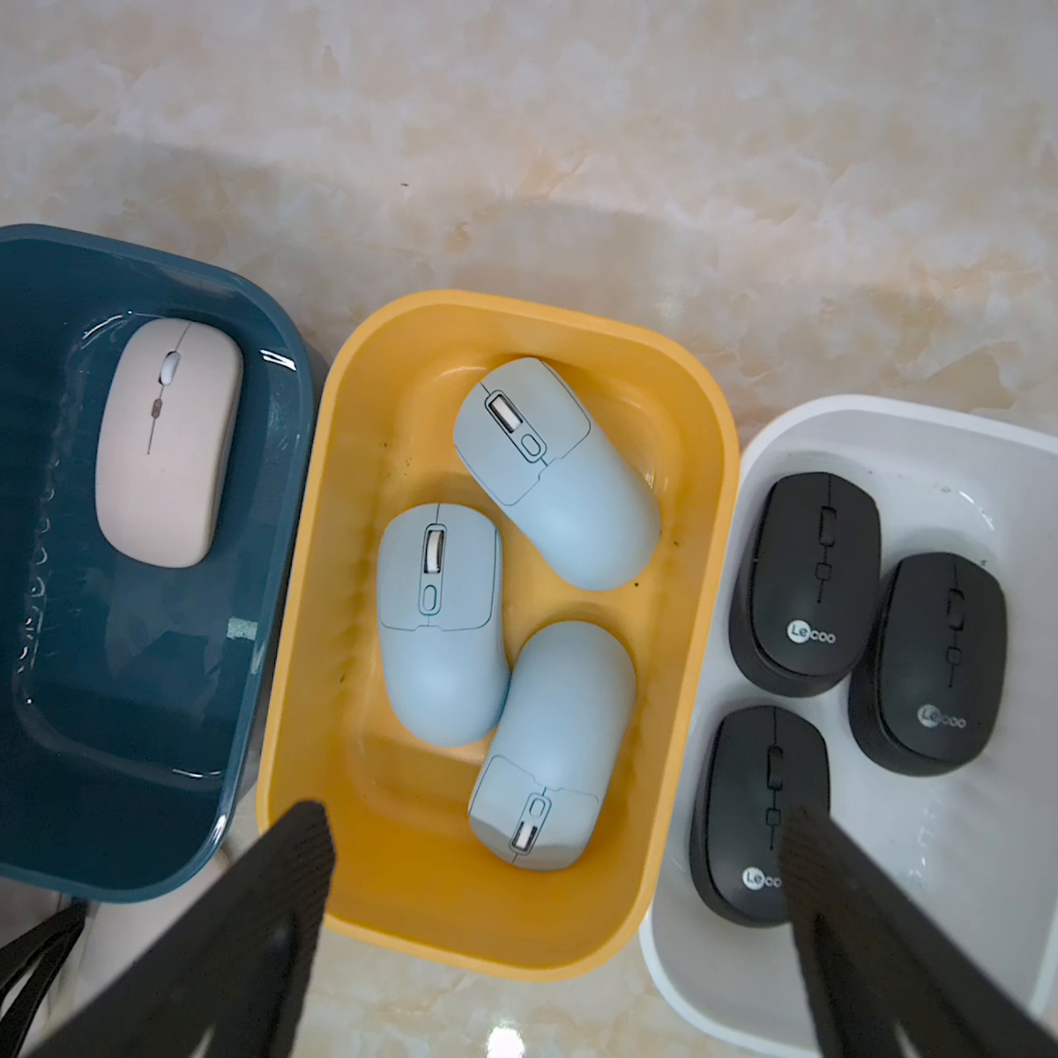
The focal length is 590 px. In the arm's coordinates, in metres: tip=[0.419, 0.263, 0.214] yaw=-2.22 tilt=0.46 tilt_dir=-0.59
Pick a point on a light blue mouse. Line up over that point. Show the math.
Light blue mouse: pixel (443, 548)
Going straight down, the gripper lands at: (571, 625)
Error right in the picture ≈ -0.059 m
Error up in the picture ≈ 0.034 m
Picture right, in the arm's axes = (cos(yaw), sin(yaw)) = (cos(-2.22), sin(-2.22)) = (-0.605, -0.797)
Picture up, in the arm's axes = (-sin(yaw), cos(yaw)) = (0.797, -0.605)
Move = error right × picture right + error up × picture up = -0.059 × (-0.605, -0.797) + 0.034 × (0.797, -0.605) = (0.063, 0.026) m
New position = tip + move = (0.419, 0.263) + (0.063, 0.026) = (0.482, 0.289) m
Distance to move = √(0.063² + 0.026²) = 0.068 m
Lined up to begin with (within 0.02 m)? 0.068 ≥ 0.02, so no
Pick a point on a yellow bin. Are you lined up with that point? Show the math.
Yellow bin: pixel (425, 894)
Going straight down, the gripper lands at: (571, 625)
Error right in the picture ≈ -0.063 m
Error up in the picture ≈ -0.107 m
Picture right, in the arm's axes = (cos(yaw), sin(yaw)) = (cos(-2.22), sin(-2.22)) = (-0.605, -0.797)
Picture up, in the arm's axes = (-sin(yaw), cos(yaw)) = (0.797, -0.605)
Move = error right × picture right + error up × picture up = -0.063 × (-0.605, -0.797) + (-0.107) × (0.797, -0.605) = (-0.047, 0.115) m
New position = tip + move = (0.419, 0.263) + (-0.047, 0.115) = (0.372, 0.378) m
Distance to move = √((-0.047)² + 0.115²) = 0.124 m
Lined up (within 0.02 m)? 0.124 ≥ 0.02, so no
